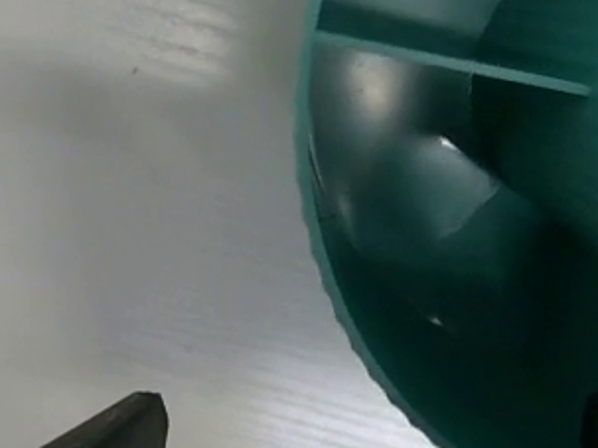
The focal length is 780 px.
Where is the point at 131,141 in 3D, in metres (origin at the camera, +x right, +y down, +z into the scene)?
(-0.042, -0.021, 0.205)

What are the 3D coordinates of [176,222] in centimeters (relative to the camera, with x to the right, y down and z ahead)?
(-3.2, 0.0, 21.1)

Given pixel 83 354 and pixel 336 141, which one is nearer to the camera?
pixel 336 141

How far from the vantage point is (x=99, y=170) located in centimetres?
20.7

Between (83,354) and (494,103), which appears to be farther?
(83,354)

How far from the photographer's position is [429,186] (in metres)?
0.191

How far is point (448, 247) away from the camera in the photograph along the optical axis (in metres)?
0.194

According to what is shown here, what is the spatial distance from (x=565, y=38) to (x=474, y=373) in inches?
3.21

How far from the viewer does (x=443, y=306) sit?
0.195 m

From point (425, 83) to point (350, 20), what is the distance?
0.92 inches

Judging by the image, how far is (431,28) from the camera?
0.181 m

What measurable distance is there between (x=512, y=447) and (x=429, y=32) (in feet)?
0.312

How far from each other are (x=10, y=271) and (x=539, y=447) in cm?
14.3

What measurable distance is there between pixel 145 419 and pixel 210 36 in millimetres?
102

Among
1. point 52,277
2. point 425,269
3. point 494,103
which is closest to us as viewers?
point 494,103

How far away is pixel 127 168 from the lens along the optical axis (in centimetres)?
20.7

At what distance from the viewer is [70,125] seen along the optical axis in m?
0.204

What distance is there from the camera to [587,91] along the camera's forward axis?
0.116m

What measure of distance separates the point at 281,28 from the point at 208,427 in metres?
0.114

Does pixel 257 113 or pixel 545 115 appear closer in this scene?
pixel 545 115

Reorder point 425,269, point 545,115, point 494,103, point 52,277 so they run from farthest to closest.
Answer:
point 52,277
point 425,269
point 494,103
point 545,115

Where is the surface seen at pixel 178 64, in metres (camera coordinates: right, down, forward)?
(-0.029, -0.039, 0.201)

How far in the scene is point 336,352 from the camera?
0.223m
